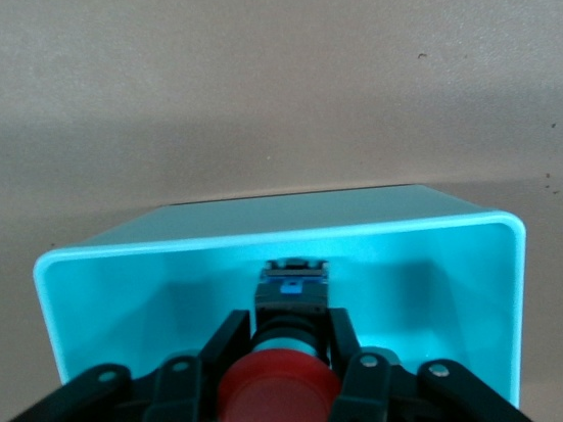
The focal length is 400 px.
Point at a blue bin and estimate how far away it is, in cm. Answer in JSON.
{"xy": [427, 264], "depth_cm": 19.0}
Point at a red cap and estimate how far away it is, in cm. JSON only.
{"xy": [275, 385], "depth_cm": 11.0}
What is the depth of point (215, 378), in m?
0.12
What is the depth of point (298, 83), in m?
0.17
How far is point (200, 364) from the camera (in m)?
0.12
